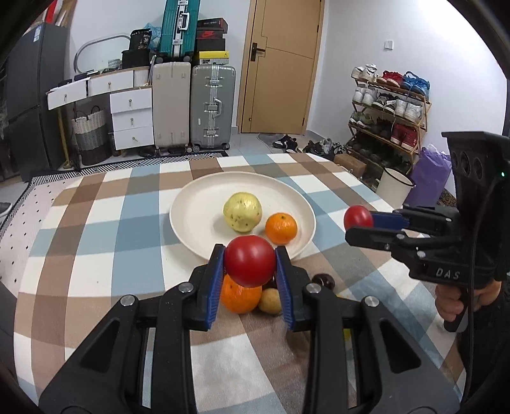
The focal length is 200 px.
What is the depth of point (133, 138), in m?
1.614
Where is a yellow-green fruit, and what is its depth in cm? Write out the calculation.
Location: (243, 212)
Edges: (228, 198), (257, 225)
Size in the image = √((257 - 228)² + (225 - 198)²) = 40 px
Real size ≈ 6.1 cm
Depth = focal length × real size / size in the image = 200 × 6.1 / 40 = 30.5 cm
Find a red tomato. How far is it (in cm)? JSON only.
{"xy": [249, 263], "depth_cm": 10.1}
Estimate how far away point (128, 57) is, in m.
1.185
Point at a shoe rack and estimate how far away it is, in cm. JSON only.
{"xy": [389, 108], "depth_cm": 131.7}
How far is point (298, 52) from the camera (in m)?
2.077
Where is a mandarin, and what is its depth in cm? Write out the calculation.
Location: (281, 228)
Edges: (269, 216), (292, 240)
Size in the image = √((292 - 269)² + (240 - 216)²) = 33 px
Real size ≈ 5.2 cm
Depth = focal length × real size / size in the image = 200 × 5.2 / 33 = 31.5 cm
